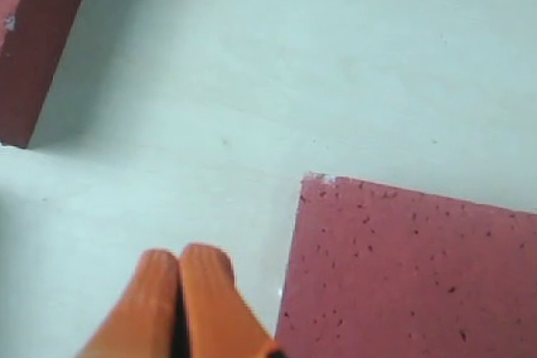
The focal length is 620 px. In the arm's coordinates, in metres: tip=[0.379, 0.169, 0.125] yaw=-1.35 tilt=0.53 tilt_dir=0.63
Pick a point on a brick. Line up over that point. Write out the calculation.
Brick: pixel (436, 311)
Where the gripper would land: (256, 248)
Gap right in the image ≈ 0.061 m
Gap up in the image ≈ -0.015 m
Image right, in the arm's axes = (cos(yaw), sin(yaw)) = (cos(-1.35), sin(-1.35)) = (0.219, -0.976)
Image up, in the arm's axes = (-sin(yaw), cos(yaw)) = (0.976, 0.219)
Move = gap right × image right + gap up × image up = 0.061 × (0.219, -0.976) + (-0.015) × (0.976, 0.219) = (-0.001, -0.063) m
Goal = tip + move = (0.379, 0.169) + (-0.001, -0.063) = (0.378, 0.106) m
Length of the move = √((-0.001)² + (-0.063)²) = 0.063 m
Lined up already (within 0.02 m)? 0.063 ≥ 0.02, so no
